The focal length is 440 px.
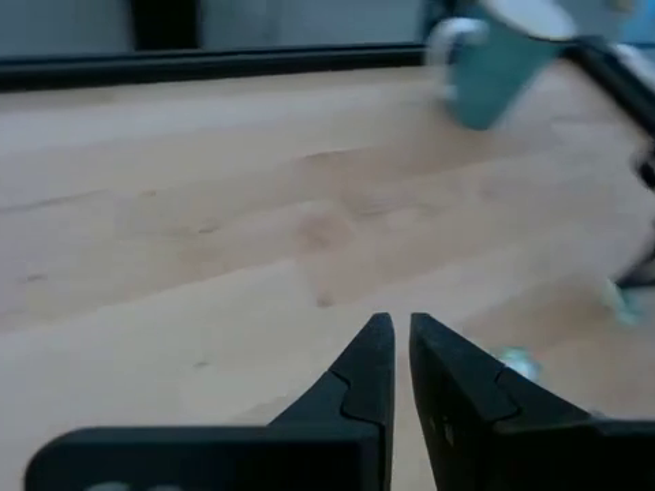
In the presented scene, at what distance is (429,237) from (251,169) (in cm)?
15.8

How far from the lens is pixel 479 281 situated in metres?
0.358

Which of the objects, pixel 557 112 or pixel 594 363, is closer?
pixel 594 363

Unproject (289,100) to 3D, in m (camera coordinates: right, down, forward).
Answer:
(-0.035, -0.138, 0.423)

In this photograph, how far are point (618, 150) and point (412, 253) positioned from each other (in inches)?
13.88

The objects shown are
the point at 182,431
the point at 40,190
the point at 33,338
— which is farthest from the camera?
the point at 40,190

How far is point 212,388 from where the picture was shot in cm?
26.5

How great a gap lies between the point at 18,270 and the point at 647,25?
396.1 cm

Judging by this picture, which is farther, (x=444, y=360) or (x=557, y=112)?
(x=557, y=112)

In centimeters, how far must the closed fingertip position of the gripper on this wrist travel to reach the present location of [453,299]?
24.9

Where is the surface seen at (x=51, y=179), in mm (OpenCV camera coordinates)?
(-191, -46, 317)

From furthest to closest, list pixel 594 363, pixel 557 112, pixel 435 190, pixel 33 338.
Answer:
pixel 557 112, pixel 435 190, pixel 594 363, pixel 33 338

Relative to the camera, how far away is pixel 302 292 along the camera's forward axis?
31.5 centimetres

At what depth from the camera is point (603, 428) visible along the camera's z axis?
0.114ft

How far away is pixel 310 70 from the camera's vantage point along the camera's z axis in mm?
457

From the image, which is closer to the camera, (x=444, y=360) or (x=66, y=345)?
(x=444, y=360)

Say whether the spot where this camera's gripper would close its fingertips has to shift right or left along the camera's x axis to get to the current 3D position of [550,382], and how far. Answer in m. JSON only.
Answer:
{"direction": "right", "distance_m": 0.151}

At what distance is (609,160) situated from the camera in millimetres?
503

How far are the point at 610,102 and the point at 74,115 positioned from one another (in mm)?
631

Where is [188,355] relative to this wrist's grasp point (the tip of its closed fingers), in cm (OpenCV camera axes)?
(-10.1, 4.6, 16.5)

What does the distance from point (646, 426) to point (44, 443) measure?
27.5 centimetres

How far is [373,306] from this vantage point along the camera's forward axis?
322mm

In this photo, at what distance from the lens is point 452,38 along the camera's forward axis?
1.318 ft

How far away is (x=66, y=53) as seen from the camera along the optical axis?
36.4cm

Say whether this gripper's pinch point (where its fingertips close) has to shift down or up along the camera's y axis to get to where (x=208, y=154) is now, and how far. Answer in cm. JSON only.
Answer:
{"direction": "up", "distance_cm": 9.3}

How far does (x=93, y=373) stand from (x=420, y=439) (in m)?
0.199

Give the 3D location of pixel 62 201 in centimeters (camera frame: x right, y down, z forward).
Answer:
(-17.9, -3.0, 31.0)
